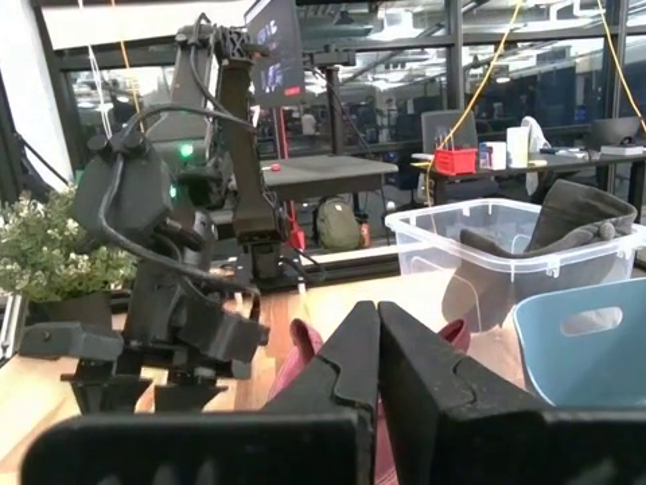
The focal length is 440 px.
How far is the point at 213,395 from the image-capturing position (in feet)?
1.184

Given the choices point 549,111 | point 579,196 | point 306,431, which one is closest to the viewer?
point 306,431

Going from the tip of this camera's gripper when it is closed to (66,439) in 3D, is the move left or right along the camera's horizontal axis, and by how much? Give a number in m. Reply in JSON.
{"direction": "left", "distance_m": 0.035}

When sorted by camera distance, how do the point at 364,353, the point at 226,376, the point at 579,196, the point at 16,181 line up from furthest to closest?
the point at 16,181, the point at 579,196, the point at 226,376, the point at 364,353

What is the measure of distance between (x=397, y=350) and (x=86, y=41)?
3.767 metres

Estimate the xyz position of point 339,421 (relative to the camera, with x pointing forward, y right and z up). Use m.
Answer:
(0.035, 0.001, -0.014)

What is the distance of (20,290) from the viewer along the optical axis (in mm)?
545

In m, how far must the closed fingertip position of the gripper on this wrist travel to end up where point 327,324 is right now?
0.517

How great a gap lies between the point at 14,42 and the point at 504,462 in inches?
143.30

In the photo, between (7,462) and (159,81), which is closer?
(7,462)

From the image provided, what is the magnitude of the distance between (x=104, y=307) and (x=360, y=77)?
3.259 metres

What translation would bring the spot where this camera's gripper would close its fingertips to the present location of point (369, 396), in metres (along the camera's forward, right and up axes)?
(-0.047, -0.008, -0.003)

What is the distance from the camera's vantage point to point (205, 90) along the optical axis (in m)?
0.438

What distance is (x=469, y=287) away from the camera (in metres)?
0.443

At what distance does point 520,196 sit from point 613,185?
135.4 cm

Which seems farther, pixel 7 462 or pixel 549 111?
pixel 549 111

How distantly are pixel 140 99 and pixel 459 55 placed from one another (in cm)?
251.7

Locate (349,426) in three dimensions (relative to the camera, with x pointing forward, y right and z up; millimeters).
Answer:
(34, 2, -14)

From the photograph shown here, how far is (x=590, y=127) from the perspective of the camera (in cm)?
281.0

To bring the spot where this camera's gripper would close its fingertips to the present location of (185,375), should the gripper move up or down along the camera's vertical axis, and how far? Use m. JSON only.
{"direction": "down", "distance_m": 0.089}

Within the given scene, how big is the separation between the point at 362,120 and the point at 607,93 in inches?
86.49

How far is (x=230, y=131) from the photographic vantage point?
64.9 centimetres

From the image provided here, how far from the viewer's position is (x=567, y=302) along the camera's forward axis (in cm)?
35.6

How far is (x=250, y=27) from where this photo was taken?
51.82 inches

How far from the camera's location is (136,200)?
294mm

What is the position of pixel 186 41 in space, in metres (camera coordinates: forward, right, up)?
(0.474, -0.147, 0.217)

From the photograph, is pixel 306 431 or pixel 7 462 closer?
pixel 306 431
